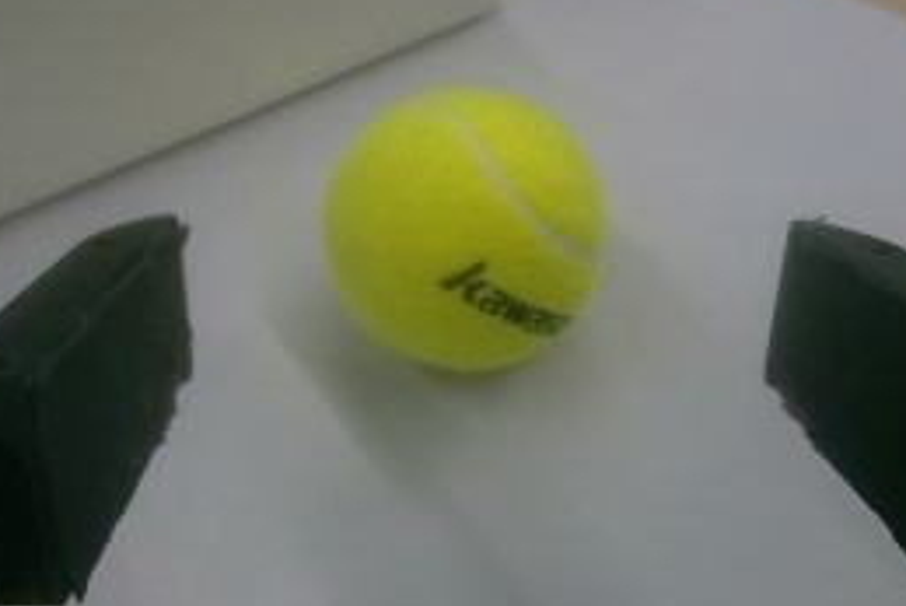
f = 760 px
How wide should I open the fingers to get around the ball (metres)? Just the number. 0.06
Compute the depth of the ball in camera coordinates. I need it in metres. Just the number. 0.15
